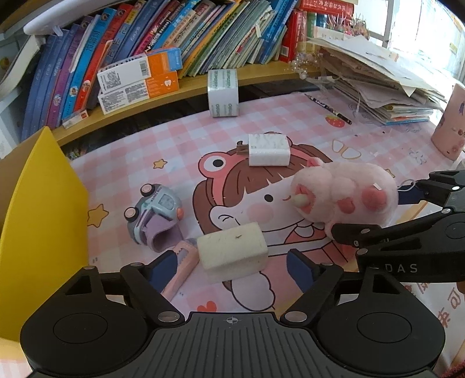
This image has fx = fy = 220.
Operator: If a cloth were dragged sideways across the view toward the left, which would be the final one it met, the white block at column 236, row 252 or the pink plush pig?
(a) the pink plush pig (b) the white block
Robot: b
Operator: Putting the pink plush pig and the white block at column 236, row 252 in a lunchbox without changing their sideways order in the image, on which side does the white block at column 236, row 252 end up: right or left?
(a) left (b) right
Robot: a
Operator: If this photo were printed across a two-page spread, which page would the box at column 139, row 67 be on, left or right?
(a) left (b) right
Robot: a
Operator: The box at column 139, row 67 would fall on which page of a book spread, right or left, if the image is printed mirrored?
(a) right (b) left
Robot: a
